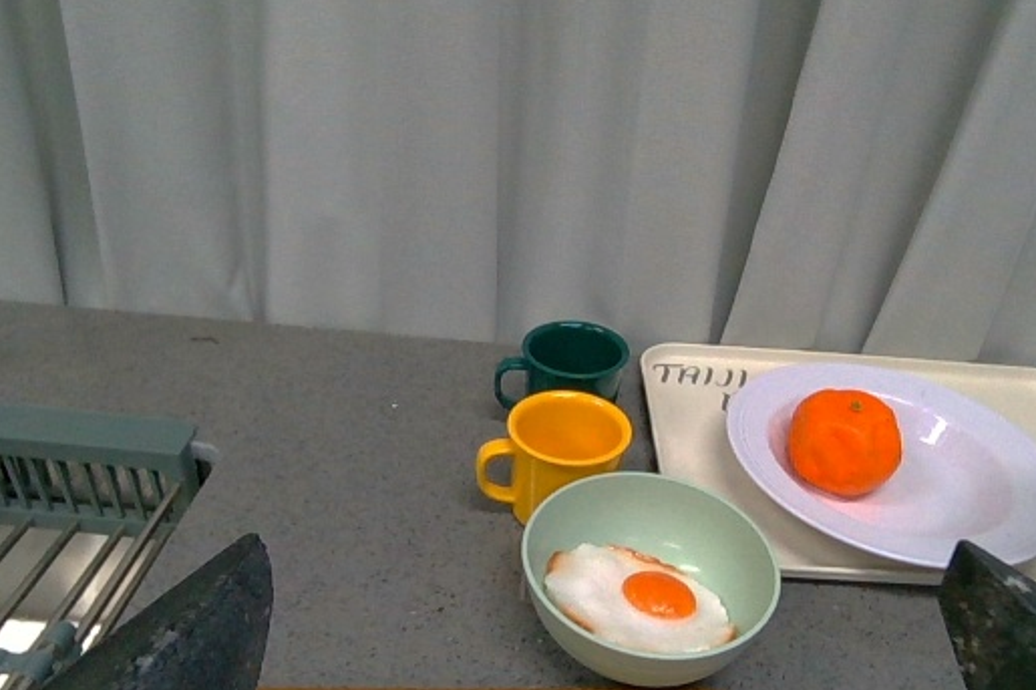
Question: What width must the gripper clear to close on the orange at pixel (841, 441)? A rough figure will do. Tell me briefly.
Answer: Just about 7cm.

Question: I'd like to know the distance between the orange at pixel (841, 441) and the dish rack at pixel (33, 515). A rough figure will do. Answer in a sentence.
Answer: They're about 58cm apart.

Question: Compute the depth of the orange at pixel (841, 441) in camera coordinates. A rough figure will do. Answer in a sentence.
Answer: The depth is 53cm.

